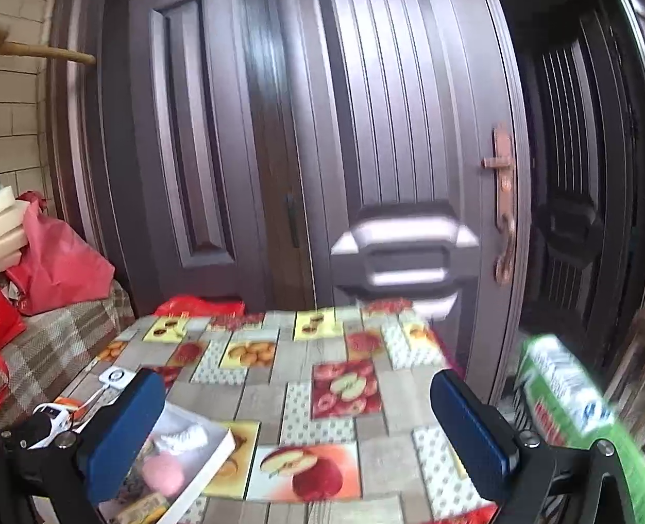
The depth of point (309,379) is 0.579 metres.
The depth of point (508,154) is 0.878 metres.
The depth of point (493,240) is 0.984 metres.
